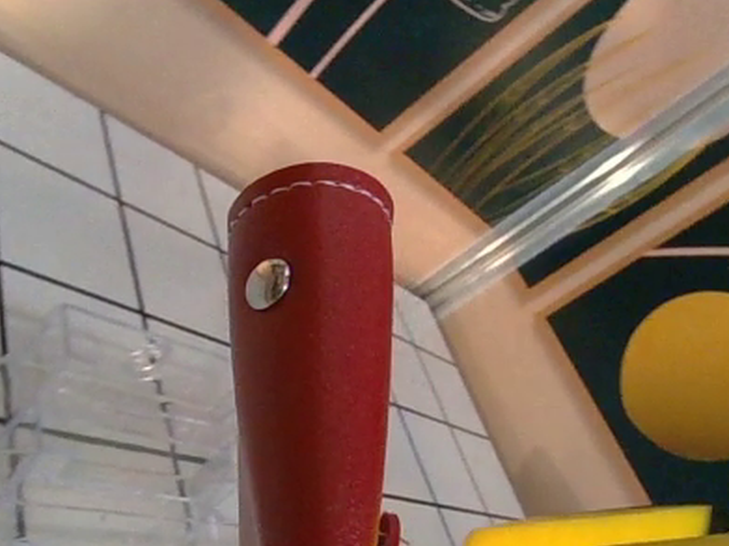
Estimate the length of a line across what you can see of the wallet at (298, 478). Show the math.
Real size ≈ 1.5 cm
Opposite edges: (247, 478), (383, 478)
Size in the image = 383 - 247 = 136 px
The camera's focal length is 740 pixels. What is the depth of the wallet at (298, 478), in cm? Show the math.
Distance from the camera = focal length · real size / size in the image = 740 · 1.5 / 136 = 8.2 cm
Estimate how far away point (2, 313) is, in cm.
37.3
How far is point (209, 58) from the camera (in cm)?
59.9
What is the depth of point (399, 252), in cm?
88.9
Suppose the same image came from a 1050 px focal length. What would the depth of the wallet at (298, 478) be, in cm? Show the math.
Distance from the camera = focal length · real size / size in the image = 1050 · 1.5 / 136 = 11.6 cm
